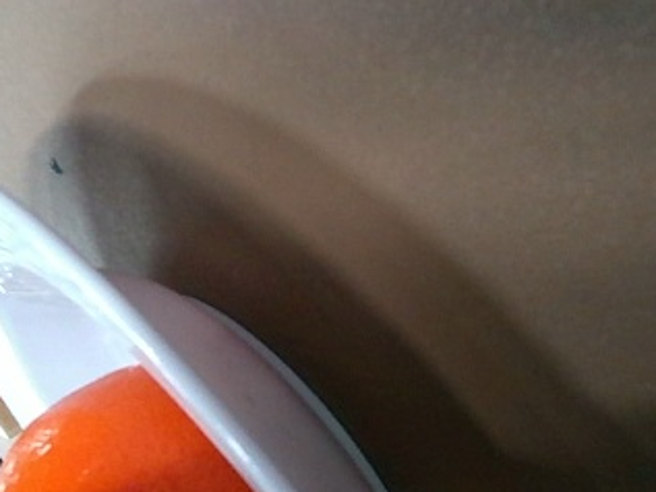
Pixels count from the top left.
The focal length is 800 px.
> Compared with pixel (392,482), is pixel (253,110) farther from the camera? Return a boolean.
false
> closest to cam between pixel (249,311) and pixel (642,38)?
pixel (642,38)
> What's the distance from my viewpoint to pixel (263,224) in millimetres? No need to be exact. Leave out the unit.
143
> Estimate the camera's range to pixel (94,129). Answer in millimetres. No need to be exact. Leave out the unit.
178
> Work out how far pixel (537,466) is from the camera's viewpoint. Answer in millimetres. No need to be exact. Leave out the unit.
119
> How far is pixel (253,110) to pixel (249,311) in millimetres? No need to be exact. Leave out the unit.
54
